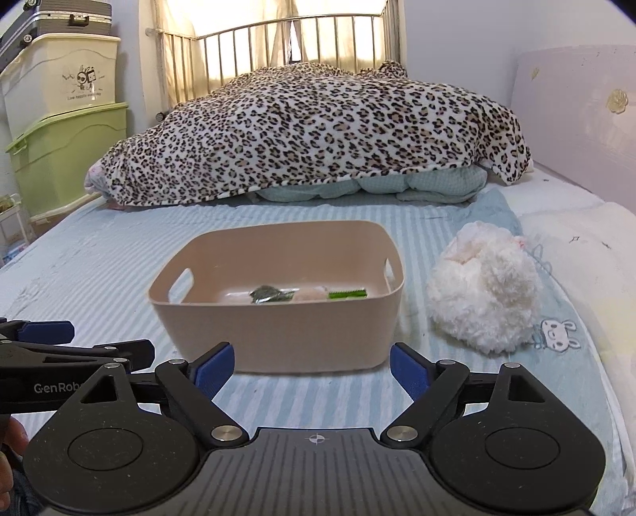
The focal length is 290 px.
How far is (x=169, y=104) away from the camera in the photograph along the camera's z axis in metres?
1.497

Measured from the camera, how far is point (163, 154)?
0.844 metres

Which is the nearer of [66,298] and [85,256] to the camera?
[66,298]

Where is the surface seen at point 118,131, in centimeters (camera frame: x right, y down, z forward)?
(-110.6, -82.6, 124.2)

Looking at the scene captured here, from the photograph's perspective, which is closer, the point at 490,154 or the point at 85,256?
the point at 85,256

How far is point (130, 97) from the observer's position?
49.25 inches

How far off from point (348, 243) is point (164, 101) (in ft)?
5.833

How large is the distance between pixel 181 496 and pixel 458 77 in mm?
1593

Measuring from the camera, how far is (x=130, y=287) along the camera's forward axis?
0.515 metres

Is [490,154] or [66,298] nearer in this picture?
[66,298]

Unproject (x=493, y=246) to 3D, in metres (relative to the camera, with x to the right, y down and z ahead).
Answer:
(0.215, -0.039, 0.316)

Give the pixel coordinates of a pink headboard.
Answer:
(576,119)

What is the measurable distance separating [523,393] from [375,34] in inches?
86.78

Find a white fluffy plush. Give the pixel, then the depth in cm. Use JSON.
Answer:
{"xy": [483, 296], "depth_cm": 32.4}

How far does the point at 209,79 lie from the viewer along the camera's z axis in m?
1.749

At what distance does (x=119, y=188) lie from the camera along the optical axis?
34.58 inches

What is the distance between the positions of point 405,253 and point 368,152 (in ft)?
1.080

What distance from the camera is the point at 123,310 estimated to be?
0.459 metres

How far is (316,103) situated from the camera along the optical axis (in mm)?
722
